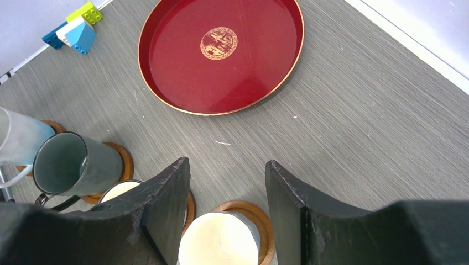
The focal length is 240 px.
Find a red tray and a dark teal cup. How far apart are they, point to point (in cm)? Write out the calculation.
Red tray: pixel (220, 46), depth ≈ 44.3 cm
Dark teal cup: pixel (77, 165), depth ≈ 39.2 cm
Difference in the image plane ≈ 31.8 cm
Depth difference = 44.3 - 39.2 = 5.1 cm
Total distance = √(difference in the image plane² + depth difference²) = √(31.8² + 5.1²) = 32.2 cm
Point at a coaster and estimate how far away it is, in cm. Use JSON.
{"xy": [243, 207], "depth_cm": 35.3}
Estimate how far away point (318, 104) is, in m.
0.384
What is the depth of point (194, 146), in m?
0.404
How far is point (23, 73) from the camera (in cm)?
52.3
